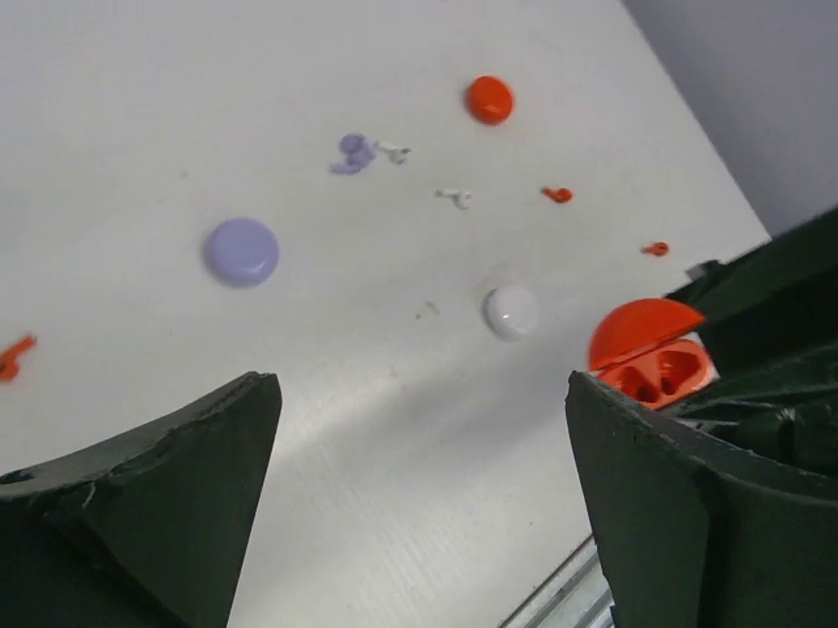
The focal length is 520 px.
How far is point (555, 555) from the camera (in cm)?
41.5
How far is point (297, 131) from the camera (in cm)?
42.8
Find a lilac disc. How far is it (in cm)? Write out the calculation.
Pixel: (242, 249)
Edge pixels: (206, 251), (278, 251)
Size in the image = 278 - 206 = 72 px
True size ≈ 4.9 cm
Depth = focal length * true size / size in the image = 520 * 4.9 / 72 = 35.4 cm
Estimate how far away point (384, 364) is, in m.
0.402
